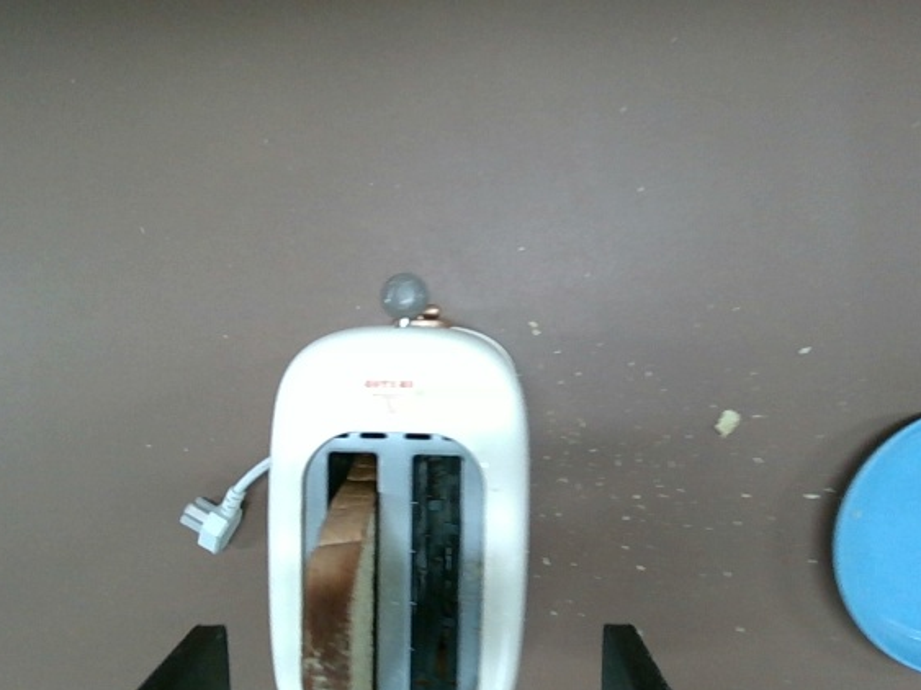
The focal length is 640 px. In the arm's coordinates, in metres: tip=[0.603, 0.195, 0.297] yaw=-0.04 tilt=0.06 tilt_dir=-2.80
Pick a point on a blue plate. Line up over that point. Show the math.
Blue plate: at (903, 538)
Spot straight below the gripper: (453, 488)
Gap right in the picture ≈ 0.315 m
Gap up in the picture ≈ -0.076 m
Picture right, in the arm's axes = (cos(yaw), sin(yaw)) = (cos(-0.04), sin(-0.04)) = (0.999, -0.040)
Picture up, in the arm's axes = (-sin(yaw), cos(yaw)) = (0.040, 0.999)
Move = gap right · picture right + gap up · picture up = 0.315 · (0.999, -0.040) + (-0.076) · (0.040, 0.999) = (0.312, -0.089) m
Target = tip + move = (0.603, 0.195) + (0.312, -0.089) = (0.915, 0.106) m
Distance to move = √(0.312² + (-0.089)²) = 0.324 m
Already lined up (within 0.02 m)? 0.324 ≥ 0.02, so no
